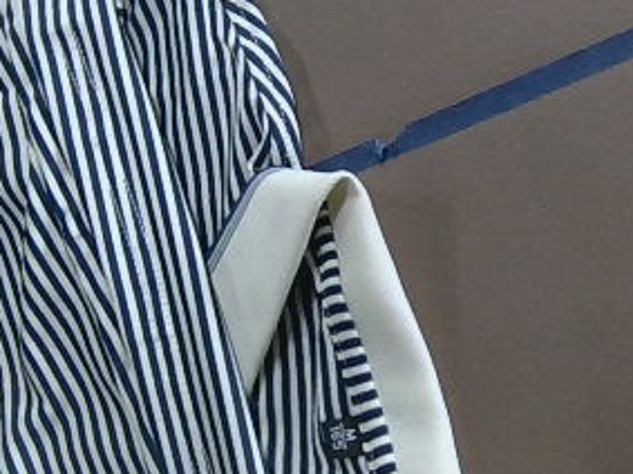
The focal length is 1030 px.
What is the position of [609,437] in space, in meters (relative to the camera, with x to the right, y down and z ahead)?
(0.096, 0.065, 0.327)

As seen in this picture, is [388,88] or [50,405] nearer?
[388,88]

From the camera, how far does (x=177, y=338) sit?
1.272ft

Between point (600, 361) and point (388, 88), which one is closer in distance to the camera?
point (600, 361)

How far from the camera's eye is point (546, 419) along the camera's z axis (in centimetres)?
33.7

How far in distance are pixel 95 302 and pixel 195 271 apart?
41mm

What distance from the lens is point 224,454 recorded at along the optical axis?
0.37 meters

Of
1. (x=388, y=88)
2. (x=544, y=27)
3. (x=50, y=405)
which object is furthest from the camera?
(x=50, y=405)

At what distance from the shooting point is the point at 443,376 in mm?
357

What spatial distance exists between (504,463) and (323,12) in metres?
0.18

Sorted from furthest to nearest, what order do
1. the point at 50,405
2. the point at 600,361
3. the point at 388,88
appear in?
the point at 50,405 → the point at 388,88 → the point at 600,361

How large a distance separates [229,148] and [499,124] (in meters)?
0.10

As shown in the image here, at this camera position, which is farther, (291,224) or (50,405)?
(50,405)

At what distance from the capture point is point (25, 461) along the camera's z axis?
410mm

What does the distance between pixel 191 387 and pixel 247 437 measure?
0.095 ft

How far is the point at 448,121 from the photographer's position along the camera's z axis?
37.0cm

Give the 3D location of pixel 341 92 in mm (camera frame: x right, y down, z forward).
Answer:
(10, -53, 392)

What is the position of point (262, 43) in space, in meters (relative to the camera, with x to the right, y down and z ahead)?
(-0.019, -0.072, 0.406)

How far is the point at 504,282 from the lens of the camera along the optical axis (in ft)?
1.15

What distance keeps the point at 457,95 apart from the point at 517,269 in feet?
0.22

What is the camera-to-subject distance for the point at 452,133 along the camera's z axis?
0.37 metres

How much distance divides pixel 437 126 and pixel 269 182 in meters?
0.06

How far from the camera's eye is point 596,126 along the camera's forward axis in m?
0.34
